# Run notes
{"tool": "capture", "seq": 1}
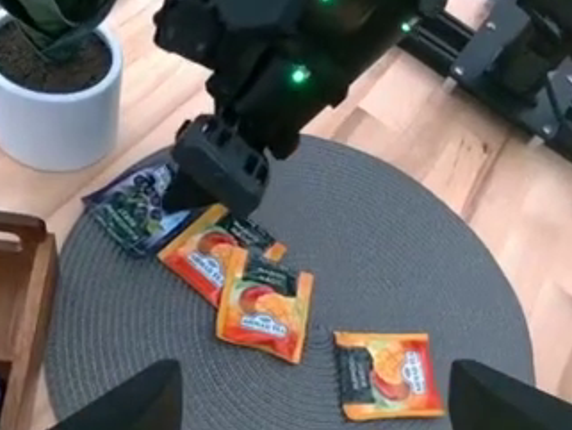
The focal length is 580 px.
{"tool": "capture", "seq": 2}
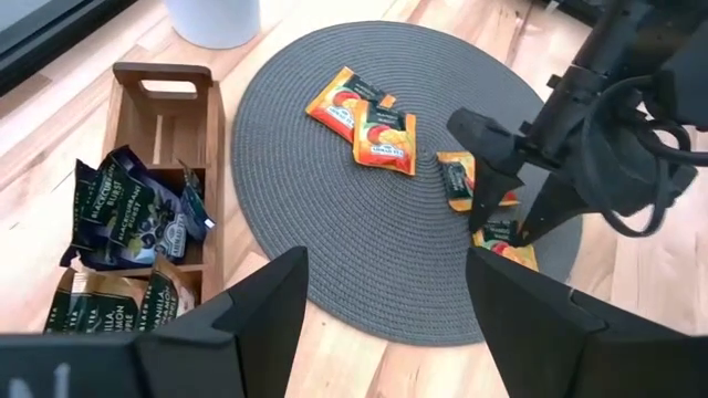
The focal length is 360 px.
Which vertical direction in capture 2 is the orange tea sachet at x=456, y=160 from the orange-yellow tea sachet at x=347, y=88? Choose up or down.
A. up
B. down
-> B
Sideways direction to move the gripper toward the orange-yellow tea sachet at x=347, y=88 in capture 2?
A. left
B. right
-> A
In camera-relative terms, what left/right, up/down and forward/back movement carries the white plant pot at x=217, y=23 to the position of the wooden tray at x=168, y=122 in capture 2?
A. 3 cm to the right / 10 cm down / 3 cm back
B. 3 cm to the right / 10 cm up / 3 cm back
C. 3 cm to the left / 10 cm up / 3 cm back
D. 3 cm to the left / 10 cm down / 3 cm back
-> D
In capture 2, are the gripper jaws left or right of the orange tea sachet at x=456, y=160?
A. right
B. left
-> B
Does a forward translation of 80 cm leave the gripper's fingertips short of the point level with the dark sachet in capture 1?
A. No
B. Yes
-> A
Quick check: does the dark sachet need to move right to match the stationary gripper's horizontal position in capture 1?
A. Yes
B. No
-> A
